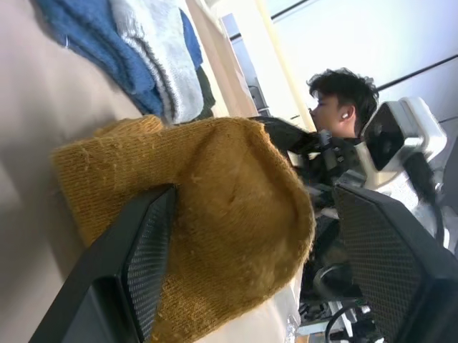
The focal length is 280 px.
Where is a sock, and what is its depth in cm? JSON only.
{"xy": [215, 215], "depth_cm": 10.3}
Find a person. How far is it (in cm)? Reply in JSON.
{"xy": [343, 100], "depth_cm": 93.4}
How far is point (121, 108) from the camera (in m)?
0.156
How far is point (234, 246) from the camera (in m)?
0.101
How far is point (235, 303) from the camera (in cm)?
10.1
